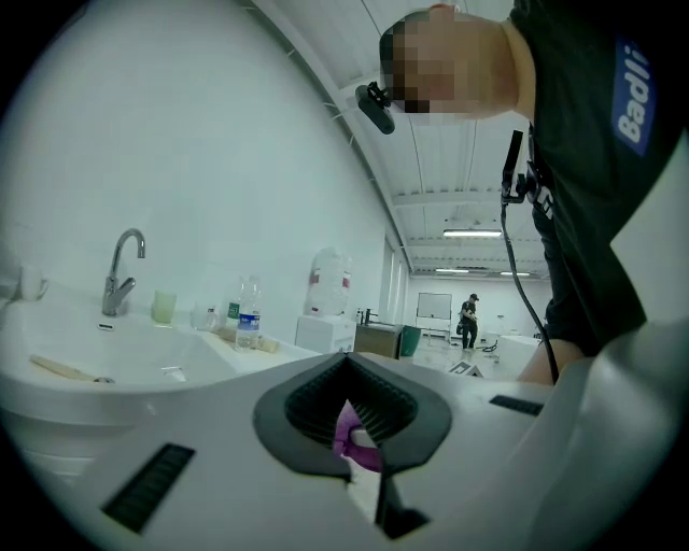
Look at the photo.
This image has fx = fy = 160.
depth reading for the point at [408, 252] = 4.40 m
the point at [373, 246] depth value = 2.43 m
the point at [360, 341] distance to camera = 1.69 m
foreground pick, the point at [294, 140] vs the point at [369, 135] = the point at [294, 140]
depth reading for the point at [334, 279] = 1.07 m
